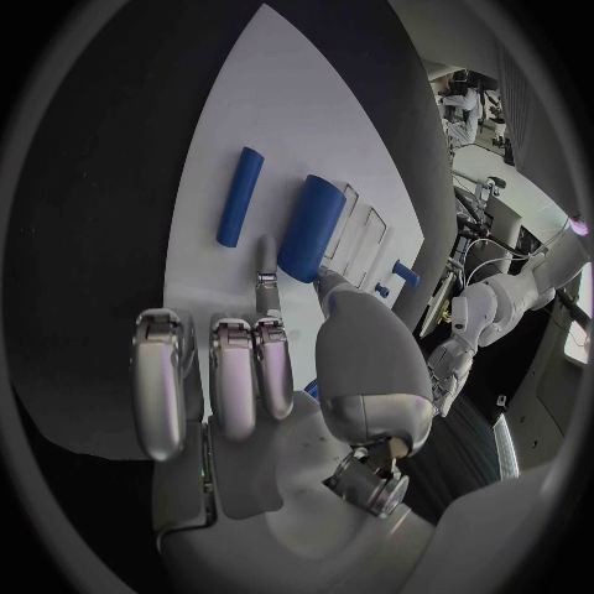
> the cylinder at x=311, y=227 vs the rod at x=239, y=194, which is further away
cylinder
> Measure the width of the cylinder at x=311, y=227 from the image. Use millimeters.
31
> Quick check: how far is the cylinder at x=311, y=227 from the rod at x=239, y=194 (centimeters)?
5.1
